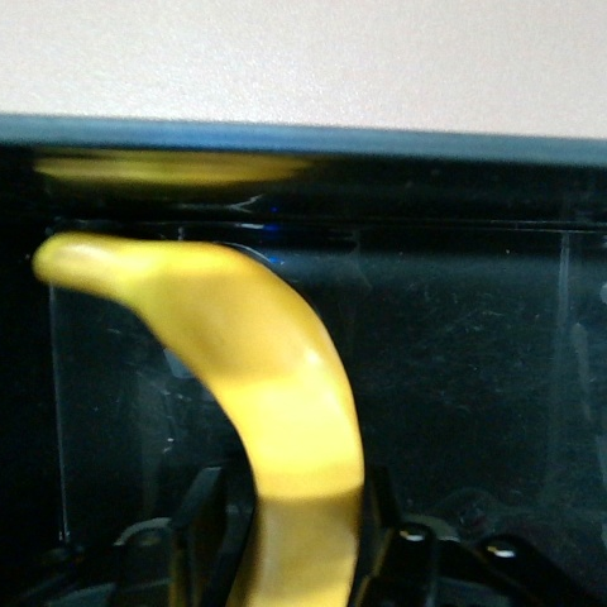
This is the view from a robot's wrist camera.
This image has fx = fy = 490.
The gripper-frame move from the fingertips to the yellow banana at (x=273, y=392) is 4 mm left, 42 mm up and 25 mm back.
